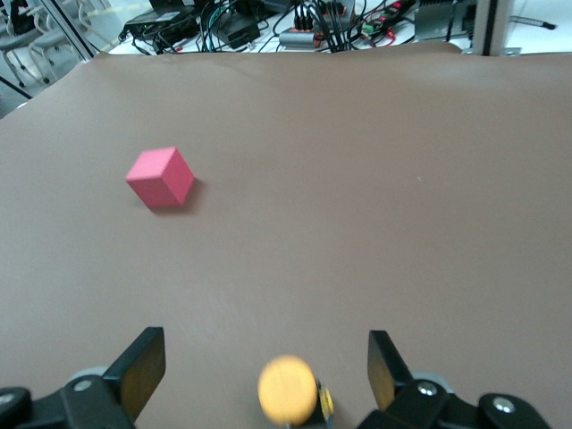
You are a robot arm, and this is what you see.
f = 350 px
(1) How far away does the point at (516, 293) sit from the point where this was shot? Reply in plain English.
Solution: It's 29.1 cm away.
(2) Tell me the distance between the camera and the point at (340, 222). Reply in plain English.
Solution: It's roughly 39.5 cm from the lens.
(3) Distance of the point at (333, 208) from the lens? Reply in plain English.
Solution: The point at (333, 208) sits about 41.1 cm away.
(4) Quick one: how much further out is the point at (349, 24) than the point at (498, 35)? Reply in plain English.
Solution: Looks like 23.3 cm.
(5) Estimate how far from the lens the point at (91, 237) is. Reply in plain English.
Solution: 50.4 cm or so.
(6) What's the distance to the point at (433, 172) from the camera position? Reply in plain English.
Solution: The depth is 40.4 cm.
